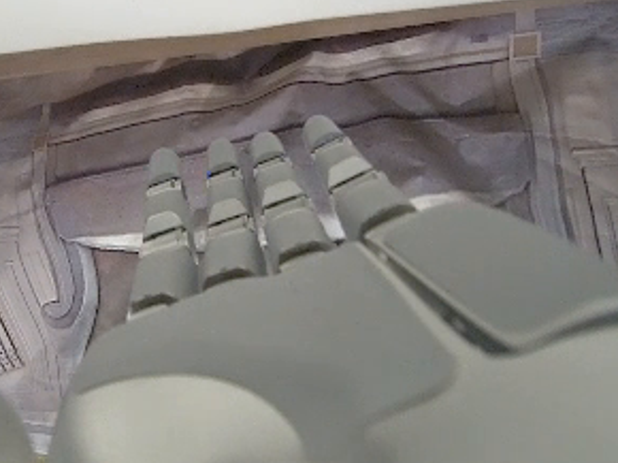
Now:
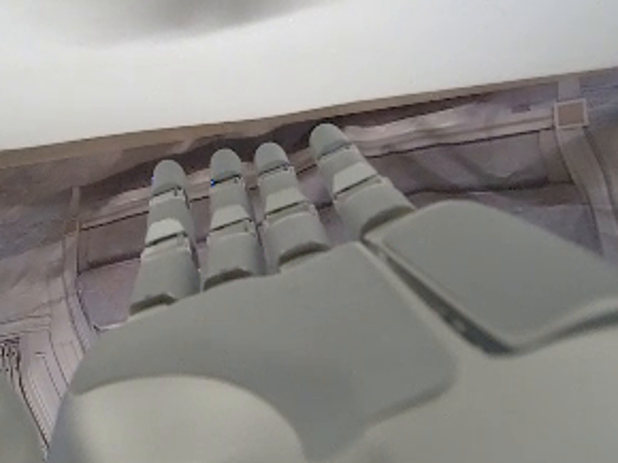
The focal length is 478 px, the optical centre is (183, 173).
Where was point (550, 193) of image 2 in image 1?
[497, 120]
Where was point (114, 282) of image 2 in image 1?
[81, 195]
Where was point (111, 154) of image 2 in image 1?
[84, 72]
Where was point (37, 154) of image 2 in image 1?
[7, 67]
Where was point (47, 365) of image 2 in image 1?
[15, 275]
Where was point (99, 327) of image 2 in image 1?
[66, 240]
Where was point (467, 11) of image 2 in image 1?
out of view
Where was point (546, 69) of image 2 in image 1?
out of view
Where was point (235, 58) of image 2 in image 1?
out of view
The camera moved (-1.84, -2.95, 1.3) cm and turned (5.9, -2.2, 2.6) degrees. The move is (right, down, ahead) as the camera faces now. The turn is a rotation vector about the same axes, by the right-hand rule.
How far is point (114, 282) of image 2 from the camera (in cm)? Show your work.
Match in image 1: (81, 195)
Lens distortion: small, but non-square pixels can throw off triangulation
Depth by eye ≈ 60.1 cm
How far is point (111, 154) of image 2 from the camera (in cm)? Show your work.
Match in image 1: (84, 72)
Lens distortion: small, but non-square pixels can throw off triangulation
Depth by eye ≈ 66.7 cm
